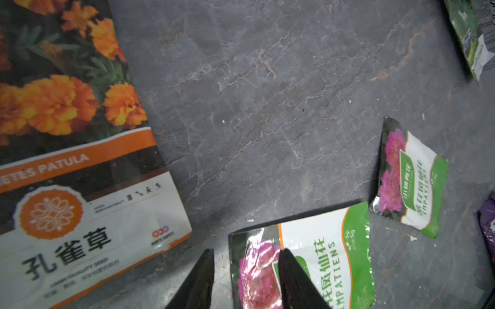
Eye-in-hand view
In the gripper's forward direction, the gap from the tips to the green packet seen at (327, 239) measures 47 mm.
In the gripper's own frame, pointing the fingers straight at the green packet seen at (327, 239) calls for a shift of 75 mm right and 48 mm down.
